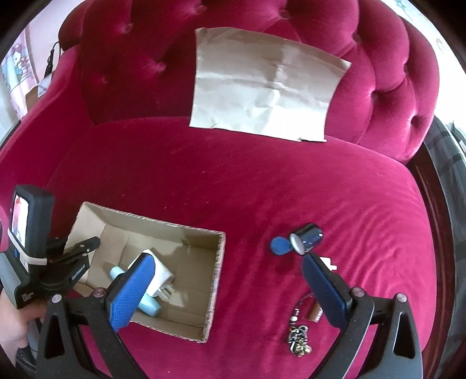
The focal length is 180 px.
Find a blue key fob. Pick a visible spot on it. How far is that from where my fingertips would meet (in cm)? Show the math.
Where the fingertips would meet: pixel (232, 251), depth ≈ 12.9 cm
Blue key fob: pixel (281, 245), depth ≈ 24.5 cm
Ahead = object depth − fingertip depth = 24.5 − 12.9 = 11.6 cm
Right of the fingertips ≈ 7.2 cm
Down from the fingertips ≈ 2.6 cm
Straight-line distance = √(ahead² + right² + down²) = √(11.6² + 7.2² + 2.6²) = 13.9 cm
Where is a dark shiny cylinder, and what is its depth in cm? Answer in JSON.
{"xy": [309, 236], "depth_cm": 22.1}
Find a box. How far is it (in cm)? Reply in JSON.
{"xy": [163, 230], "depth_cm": 20.8}
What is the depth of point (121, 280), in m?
0.07
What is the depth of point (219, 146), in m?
0.34
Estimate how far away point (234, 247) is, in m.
0.25
